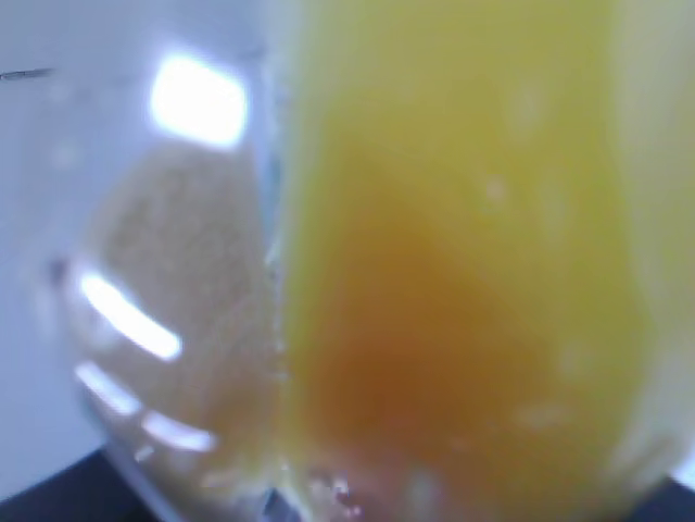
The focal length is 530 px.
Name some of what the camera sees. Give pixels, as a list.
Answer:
- blurred bottle (434, 272)

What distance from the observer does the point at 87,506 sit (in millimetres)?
63
